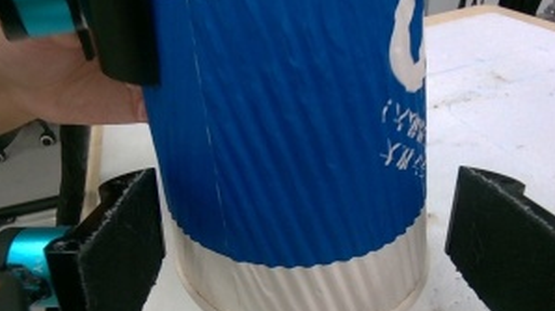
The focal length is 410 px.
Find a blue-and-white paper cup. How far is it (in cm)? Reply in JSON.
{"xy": [285, 103], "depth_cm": 7.1}
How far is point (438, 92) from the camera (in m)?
0.38
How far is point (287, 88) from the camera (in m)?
0.07
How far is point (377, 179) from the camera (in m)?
0.08
